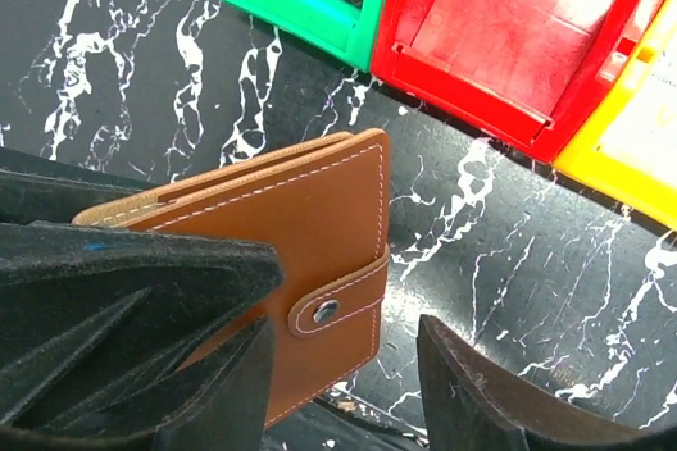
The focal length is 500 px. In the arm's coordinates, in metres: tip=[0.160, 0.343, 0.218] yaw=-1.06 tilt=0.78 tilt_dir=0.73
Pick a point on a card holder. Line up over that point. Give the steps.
Card holder: pixel (312, 232)
Where the gripper would land: (356, 316)
Gap right in the picture ≈ -0.007 m
Gap up in the picture ≈ 0.029 m
Picture right, in the arm's axes = (cos(yaw), sin(yaw)) = (cos(-1.06), sin(-1.06)) = (0.489, -0.872)
Picture up, in the arm's axes = (-sin(yaw), cos(yaw)) = (0.872, 0.489)
Move = gap right × picture right + gap up × picture up = -0.007 × (0.489, -0.872) + 0.029 × (0.872, 0.489) = (0.022, 0.020) m
New position = tip + move = (0.160, 0.343) + (0.022, 0.020) = (0.182, 0.363) m
Distance to move = √(0.022² + 0.020²) = 0.030 m
Lined up already (within 0.02 m)? 0.030 ≥ 0.02, so no
